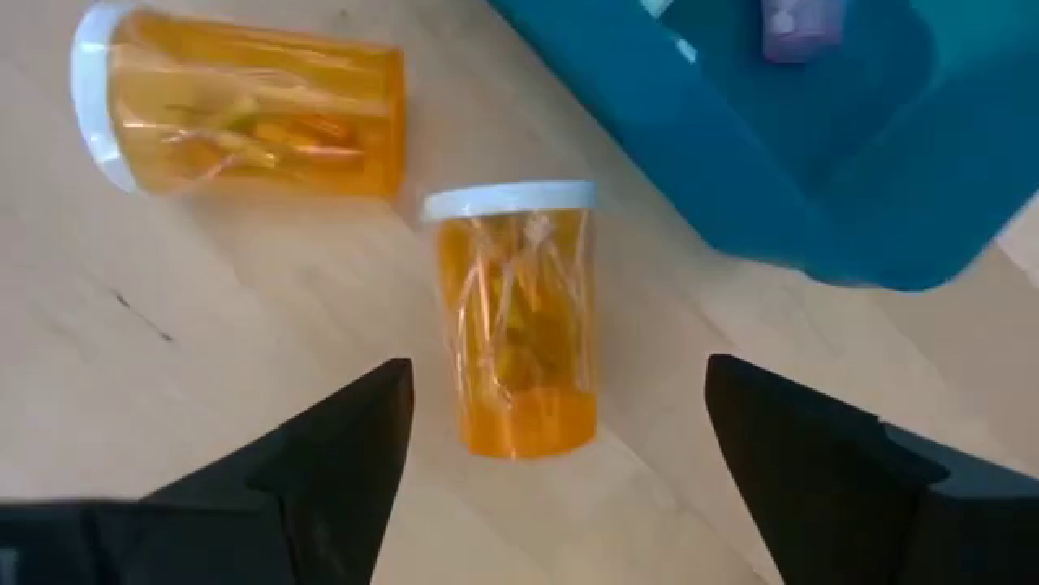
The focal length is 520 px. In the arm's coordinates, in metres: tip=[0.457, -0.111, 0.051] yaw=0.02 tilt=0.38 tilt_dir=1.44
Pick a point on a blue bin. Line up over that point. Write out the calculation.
Blue bin: at (844, 147)
Going straight down, the gripper lands at: (561, 367)
Gap right in the picture ≈ 0.099 m
Gap up in the picture ≈ 0.067 m
Picture right, in the arm's axes = (cos(yaw), sin(yaw)) = (cos(0.02), sin(0.02)) = (1.000, 0.020)
Picture up, in the arm's axes = (-sin(yaw), cos(yaw)) = (-0.020, 1.000)
Move = gap right × picture right + gap up × picture up = 0.099 × (1.000, 0.020) + 0.067 × (-0.020, 1.000) = (0.098, 0.069) m
Target = tip + move = (0.457, -0.111) + (0.098, 0.069) = (0.555, -0.042) m
Distance to move = √(0.098² + 0.069²) = 0.120 m
Lined up to begin with (within 0.02 m)? 0.120 ≥ 0.02, so no
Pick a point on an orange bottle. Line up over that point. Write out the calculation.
Orange bottle: at (518, 317)
Going straight down, the gripper lands at: (561, 367)
Gap right in the picture ≈ -0.011 m
Gap up in the picture ≈ 0.011 m
Picture right, in the arm's axes = (cos(yaw), sin(yaw)) = (cos(0.02), sin(0.02)) = (1.000, 0.020)
Picture up, in the arm's axes = (-sin(yaw), cos(yaw)) = (-0.020, 1.000)
Move = gap right × picture right + gap up × picture up = -0.011 × (1.000, 0.020) + 0.011 × (-0.020, 1.000) = (-0.011, 0.011) m
Target = tip + move = (0.457, -0.111) + (-0.011, 0.011) = (0.446, -0.100) m
Distance to move = √((-0.011)² + 0.011²) = 0.016 m
Lined up to begin with (within 0.02 m)? 0.016 < 0.02, so yes
